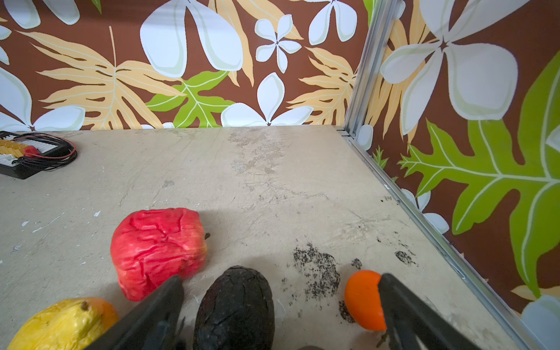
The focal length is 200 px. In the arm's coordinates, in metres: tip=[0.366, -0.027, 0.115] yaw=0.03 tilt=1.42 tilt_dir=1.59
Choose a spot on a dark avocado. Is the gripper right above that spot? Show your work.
Dark avocado: pixel (234, 309)
Where the gripper would land: (274, 337)
Offset right in the picture ≈ -0.027 m
Offset up in the picture ≈ 0.009 m
Picture right, in the arm's axes = (cos(yaw), sin(yaw)) = (cos(0.03), sin(0.03)) = (1.000, 0.030)
Picture up, in the arm's axes = (-sin(yaw), cos(yaw)) = (-0.030, 1.000)
Move = offset right · picture right + offset up · picture up = -0.027 · (1.000, 0.030) + 0.009 · (-0.030, 1.000) = (-0.027, 0.008) m
New position = tip + move = (0.366, -0.027) + (-0.027, 0.008) = (0.339, -0.019) m
Length of the move = √((-0.027)² + 0.008²) = 0.028 m
Lined up (within 0.02 m)? 0.028 ≥ 0.02, so no
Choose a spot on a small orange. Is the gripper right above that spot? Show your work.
Small orange: pixel (363, 299)
Where the gripper would land: (274, 337)
Offset right in the picture ≈ 0.074 m
Offset up in the picture ≈ 0.029 m
Picture right, in the arm's axes = (cos(yaw), sin(yaw)) = (cos(0.03), sin(0.03)) = (1.000, 0.030)
Picture up, in the arm's axes = (-sin(yaw), cos(yaw)) = (-0.030, 1.000)
Move = offset right · picture right + offset up · picture up = 0.074 · (1.000, 0.030) + 0.029 · (-0.030, 1.000) = (0.073, 0.031) m
New position = tip + move = (0.366, -0.027) + (0.073, 0.031) = (0.439, 0.004) m
Length of the move = √(0.073² + 0.031²) = 0.079 m
Lined up (within 0.02 m)? 0.079 ≥ 0.02, so no
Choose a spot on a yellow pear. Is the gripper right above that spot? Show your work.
Yellow pear: pixel (60, 323)
Where the gripper would land: (274, 337)
Offset right in the picture ≈ -0.129 m
Offset up in the picture ≈ -0.001 m
Picture right, in the arm's axes = (cos(yaw), sin(yaw)) = (cos(0.03), sin(0.03)) = (1.000, 0.030)
Picture up, in the arm's axes = (-sin(yaw), cos(yaw)) = (-0.030, 1.000)
Move = offset right · picture right + offset up · picture up = -0.129 · (1.000, 0.030) + (-0.001) · (-0.030, 1.000) = (-0.129, -0.005) m
New position = tip + move = (0.366, -0.027) + (-0.129, -0.005) = (0.237, -0.032) m
Length of the move = √((-0.129)² + (-0.005)²) = 0.129 m
Lined up (within 0.02 m)? 0.129 ≥ 0.02, so no
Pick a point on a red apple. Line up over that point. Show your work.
Red apple: pixel (159, 248)
Where the gripper would land: (274, 337)
Offset right in the picture ≈ -0.091 m
Offset up in the picture ≈ 0.045 m
Picture right, in the arm's axes = (cos(yaw), sin(yaw)) = (cos(0.03), sin(0.03)) = (1.000, 0.030)
Picture up, in the arm's axes = (-sin(yaw), cos(yaw)) = (-0.030, 1.000)
Move = offset right · picture right + offset up · picture up = -0.091 · (1.000, 0.030) + 0.045 · (-0.030, 1.000) = (-0.092, 0.042) m
New position = tip + move = (0.366, -0.027) + (-0.092, 0.042) = (0.274, 0.015) m
Length of the move = √((-0.092)² + 0.042²) = 0.101 m
Lined up to begin with (within 0.02 m)? 0.101 ≥ 0.02, so no
